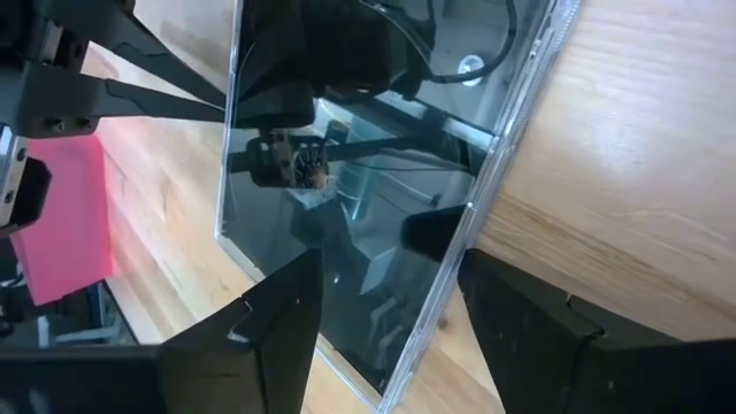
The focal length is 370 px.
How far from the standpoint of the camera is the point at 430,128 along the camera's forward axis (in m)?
0.109

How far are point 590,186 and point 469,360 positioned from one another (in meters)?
0.061

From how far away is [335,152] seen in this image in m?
0.137

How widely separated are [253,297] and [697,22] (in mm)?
95

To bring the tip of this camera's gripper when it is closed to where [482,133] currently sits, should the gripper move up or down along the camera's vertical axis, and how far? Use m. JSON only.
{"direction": "up", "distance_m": 0.037}

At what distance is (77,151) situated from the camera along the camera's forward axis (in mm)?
341

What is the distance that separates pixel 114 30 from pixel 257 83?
0.060 m

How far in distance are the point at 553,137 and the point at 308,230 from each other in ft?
0.330

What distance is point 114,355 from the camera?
0.113ft

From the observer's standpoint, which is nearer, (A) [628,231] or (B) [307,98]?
(A) [628,231]

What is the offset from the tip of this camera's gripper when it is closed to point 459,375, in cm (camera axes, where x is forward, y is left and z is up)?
(0.5, -1.8, -3.4)

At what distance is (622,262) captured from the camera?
79 mm

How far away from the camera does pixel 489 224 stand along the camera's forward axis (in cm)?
9.8

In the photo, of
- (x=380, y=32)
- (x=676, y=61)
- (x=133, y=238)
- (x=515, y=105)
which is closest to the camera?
(x=676, y=61)

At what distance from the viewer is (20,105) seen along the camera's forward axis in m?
0.143

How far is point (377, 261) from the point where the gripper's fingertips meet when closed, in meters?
0.024

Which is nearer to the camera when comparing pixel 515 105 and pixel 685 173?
pixel 685 173

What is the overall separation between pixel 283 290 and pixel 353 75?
0.078 m

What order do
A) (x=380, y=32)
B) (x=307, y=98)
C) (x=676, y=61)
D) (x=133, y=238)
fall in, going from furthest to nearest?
(x=133, y=238)
(x=307, y=98)
(x=380, y=32)
(x=676, y=61)

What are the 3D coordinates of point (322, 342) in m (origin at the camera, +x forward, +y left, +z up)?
(0.161, 0.019, -0.059)

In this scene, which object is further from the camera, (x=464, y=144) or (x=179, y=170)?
(x=179, y=170)

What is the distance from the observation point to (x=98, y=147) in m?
0.351

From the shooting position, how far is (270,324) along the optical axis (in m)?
0.064

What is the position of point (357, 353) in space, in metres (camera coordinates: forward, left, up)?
(0.147, 0.003, -0.059)

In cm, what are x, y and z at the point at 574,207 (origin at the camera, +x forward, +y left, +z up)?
(8.3, -4.7, -0.1)

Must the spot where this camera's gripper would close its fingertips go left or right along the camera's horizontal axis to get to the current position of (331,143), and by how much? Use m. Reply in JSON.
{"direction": "left", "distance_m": 0.023}

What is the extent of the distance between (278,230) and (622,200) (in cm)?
13.2
